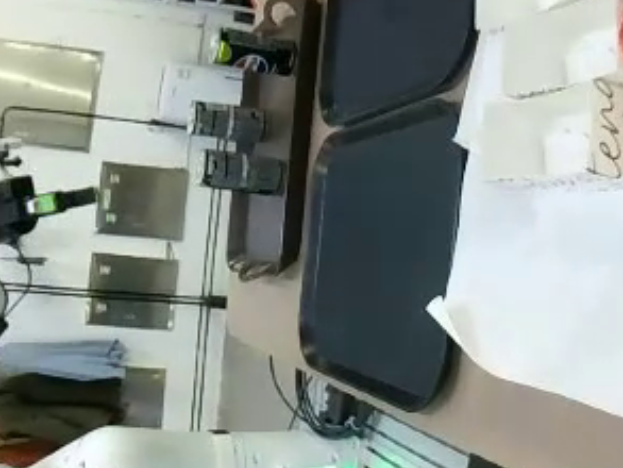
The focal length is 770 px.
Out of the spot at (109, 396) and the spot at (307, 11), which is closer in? the spot at (307, 11)
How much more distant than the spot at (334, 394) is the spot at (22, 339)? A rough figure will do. around 3200 millimeters
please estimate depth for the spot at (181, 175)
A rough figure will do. around 4638 millimeters
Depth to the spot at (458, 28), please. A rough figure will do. around 635 millimeters
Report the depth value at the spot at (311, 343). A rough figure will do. around 878 millimeters
